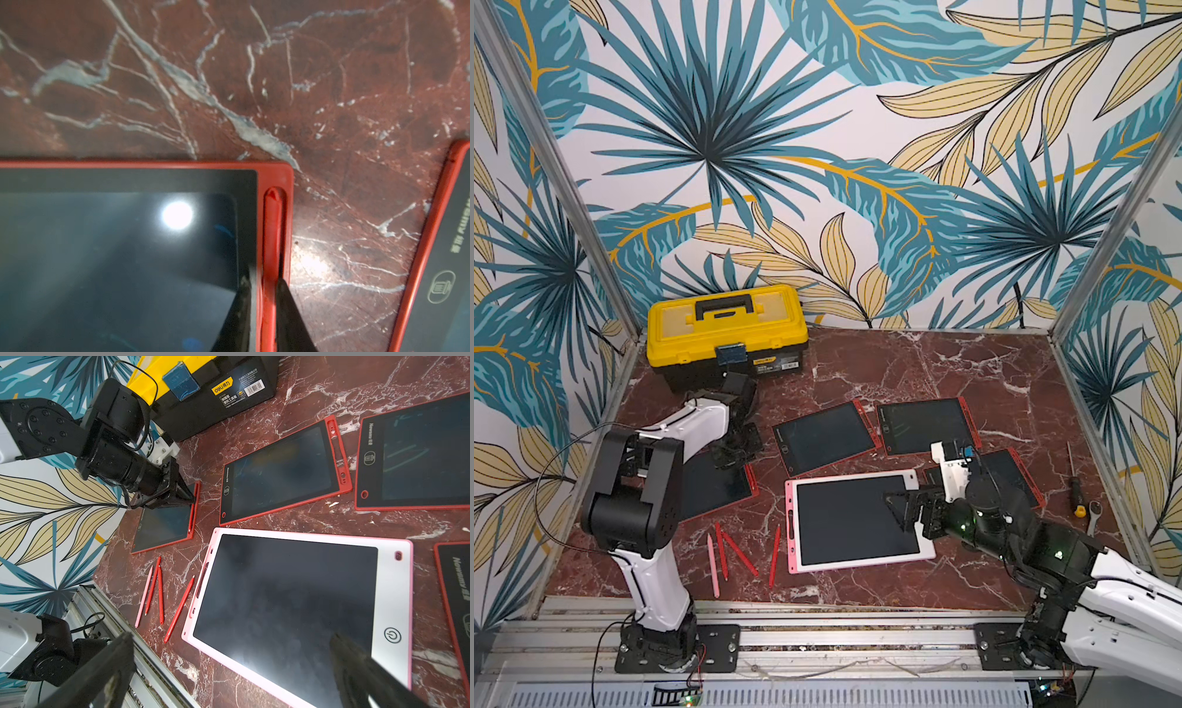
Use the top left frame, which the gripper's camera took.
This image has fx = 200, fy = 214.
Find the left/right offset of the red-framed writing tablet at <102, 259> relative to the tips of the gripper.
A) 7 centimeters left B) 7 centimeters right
A)
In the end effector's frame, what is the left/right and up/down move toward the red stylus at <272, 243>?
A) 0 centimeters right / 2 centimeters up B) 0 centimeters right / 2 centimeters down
A)
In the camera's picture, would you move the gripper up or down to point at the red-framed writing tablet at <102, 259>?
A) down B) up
B)
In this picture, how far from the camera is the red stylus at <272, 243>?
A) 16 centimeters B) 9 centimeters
B)
